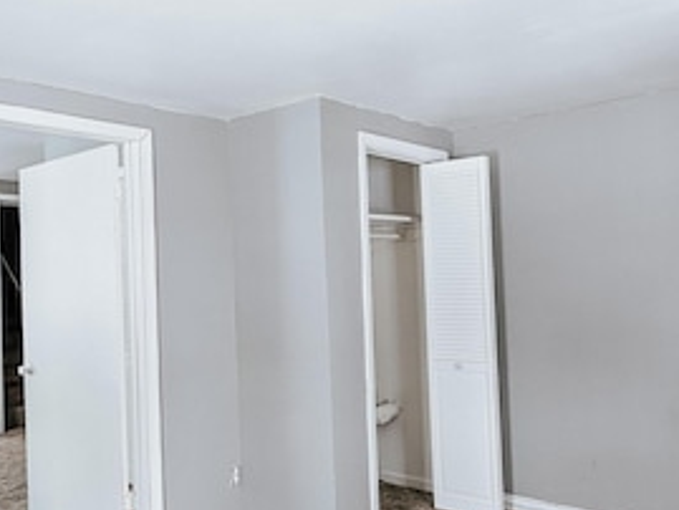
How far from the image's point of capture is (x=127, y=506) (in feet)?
10.5

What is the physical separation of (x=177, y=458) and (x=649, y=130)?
2.82m

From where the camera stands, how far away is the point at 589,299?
12.5 feet

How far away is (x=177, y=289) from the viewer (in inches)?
131

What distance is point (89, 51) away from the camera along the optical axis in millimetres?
2471

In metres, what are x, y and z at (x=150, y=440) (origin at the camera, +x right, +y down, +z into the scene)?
(-0.90, 0.87, 3.16)

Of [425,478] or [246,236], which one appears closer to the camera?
[246,236]

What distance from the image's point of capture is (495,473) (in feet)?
12.6

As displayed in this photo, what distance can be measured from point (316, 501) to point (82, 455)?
4.02ft

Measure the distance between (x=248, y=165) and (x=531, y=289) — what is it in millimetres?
1722

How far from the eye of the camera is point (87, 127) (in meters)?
2.97

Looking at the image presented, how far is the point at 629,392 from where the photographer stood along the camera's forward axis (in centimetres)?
370

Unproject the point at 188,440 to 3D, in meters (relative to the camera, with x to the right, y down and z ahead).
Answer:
(-0.76, 0.91, 3.33)

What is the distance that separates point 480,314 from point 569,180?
0.86 m

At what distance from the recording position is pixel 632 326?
3688mm

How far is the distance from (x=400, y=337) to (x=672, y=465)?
5.54 feet

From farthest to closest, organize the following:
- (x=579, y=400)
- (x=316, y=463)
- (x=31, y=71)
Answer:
(x=579, y=400), (x=316, y=463), (x=31, y=71)

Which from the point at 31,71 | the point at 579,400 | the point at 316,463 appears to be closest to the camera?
the point at 31,71

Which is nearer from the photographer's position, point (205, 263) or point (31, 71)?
point (31, 71)

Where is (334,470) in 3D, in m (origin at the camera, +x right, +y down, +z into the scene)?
(-0.04, 1.00, 3.21)

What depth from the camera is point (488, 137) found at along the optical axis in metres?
4.14

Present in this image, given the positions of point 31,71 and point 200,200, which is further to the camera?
point 200,200

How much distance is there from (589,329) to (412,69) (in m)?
1.77
